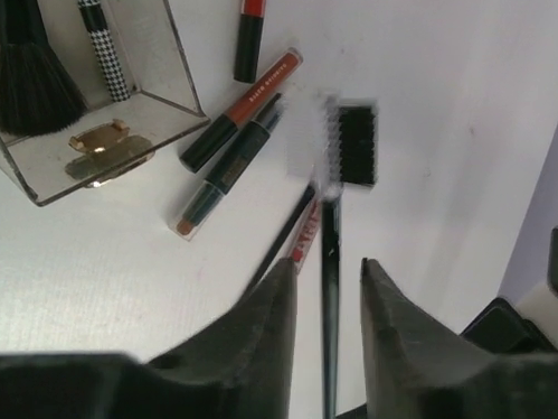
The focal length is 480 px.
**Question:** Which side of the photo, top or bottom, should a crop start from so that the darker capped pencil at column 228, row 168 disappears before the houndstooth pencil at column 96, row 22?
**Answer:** Bottom

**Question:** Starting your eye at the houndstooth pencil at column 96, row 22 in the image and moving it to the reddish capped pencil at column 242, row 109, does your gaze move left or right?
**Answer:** Right

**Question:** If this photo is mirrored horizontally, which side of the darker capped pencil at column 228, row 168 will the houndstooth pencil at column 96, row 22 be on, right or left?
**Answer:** Right

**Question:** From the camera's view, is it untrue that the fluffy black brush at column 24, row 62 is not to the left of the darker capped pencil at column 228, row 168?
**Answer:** Yes

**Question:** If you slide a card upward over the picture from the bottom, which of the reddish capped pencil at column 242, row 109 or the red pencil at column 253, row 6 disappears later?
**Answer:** The red pencil

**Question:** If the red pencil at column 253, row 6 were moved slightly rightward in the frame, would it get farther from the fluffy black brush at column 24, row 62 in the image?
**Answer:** Yes

